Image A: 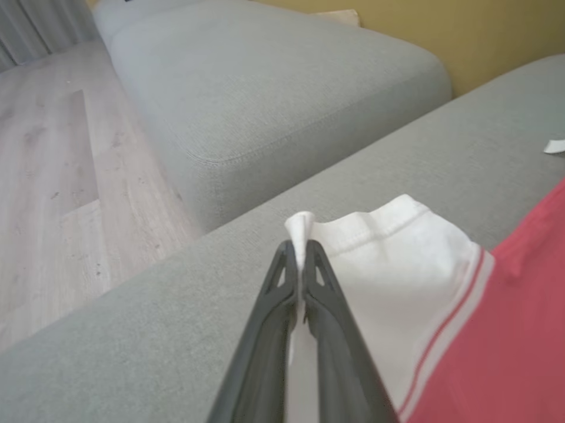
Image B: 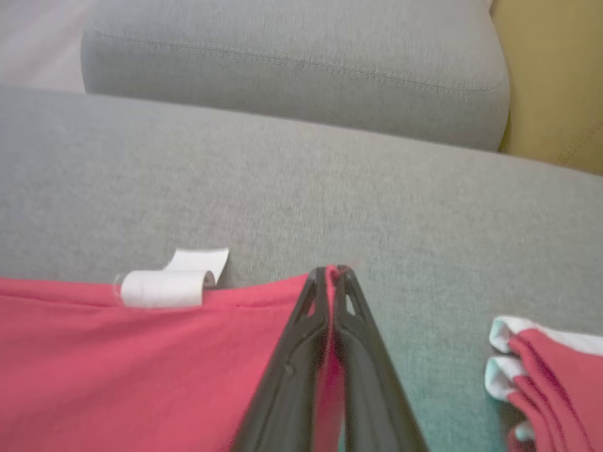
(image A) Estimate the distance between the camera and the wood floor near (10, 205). approximately 105.9 centimeters
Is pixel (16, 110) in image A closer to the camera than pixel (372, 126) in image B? no
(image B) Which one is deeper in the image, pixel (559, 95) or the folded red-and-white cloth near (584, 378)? pixel (559, 95)
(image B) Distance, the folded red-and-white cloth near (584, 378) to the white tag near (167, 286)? approximately 16.5 centimeters
